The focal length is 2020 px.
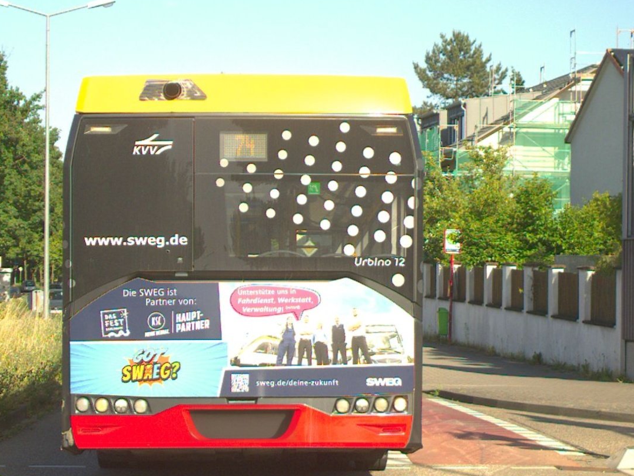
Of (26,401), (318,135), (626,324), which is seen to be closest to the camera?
(318,135)

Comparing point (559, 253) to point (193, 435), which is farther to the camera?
point (559, 253)

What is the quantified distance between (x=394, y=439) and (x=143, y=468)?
1.85 metres

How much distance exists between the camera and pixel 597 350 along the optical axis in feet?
126

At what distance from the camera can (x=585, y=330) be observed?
129 feet

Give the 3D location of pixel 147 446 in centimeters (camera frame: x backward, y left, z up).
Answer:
(-1368, 115, -140)

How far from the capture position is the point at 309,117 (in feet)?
45.2

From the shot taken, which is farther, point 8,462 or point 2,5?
point 2,5

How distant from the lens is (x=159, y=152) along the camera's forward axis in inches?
542

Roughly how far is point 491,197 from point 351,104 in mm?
36322

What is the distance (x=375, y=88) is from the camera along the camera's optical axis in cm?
1388

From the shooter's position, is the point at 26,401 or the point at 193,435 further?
the point at 26,401

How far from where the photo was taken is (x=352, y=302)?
13.8 meters

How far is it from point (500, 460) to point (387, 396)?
20.7ft

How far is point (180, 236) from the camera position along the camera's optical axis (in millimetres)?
13715

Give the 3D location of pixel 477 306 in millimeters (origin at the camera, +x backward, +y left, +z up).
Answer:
(-52809, -4191, -1778)

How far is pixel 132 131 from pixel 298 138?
3.70ft

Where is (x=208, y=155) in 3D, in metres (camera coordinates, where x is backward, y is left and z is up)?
(-13.75, 0.74, 0.56)

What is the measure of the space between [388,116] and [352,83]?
34cm

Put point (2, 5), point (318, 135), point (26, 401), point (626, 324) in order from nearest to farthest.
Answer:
1. point (318, 135)
2. point (26, 401)
3. point (626, 324)
4. point (2, 5)

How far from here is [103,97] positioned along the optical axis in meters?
13.9

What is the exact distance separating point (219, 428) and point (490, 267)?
3548cm

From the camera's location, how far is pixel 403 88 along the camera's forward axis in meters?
14.0
